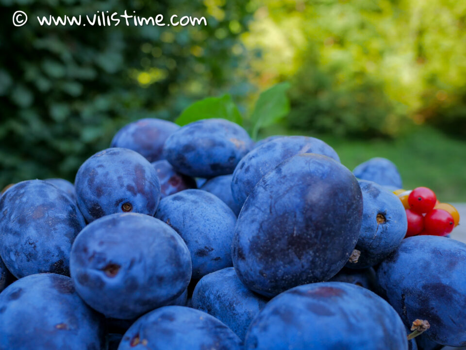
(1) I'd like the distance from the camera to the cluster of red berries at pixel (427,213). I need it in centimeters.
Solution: ~21 centimeters.
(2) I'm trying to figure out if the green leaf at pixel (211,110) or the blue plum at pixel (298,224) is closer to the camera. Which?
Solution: The blue plum.
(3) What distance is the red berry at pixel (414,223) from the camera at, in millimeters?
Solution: ~210 millimeters.
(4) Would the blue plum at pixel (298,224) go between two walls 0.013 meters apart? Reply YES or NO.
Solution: NO.
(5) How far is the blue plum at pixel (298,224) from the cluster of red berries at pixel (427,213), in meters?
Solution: ~0.08 meters.
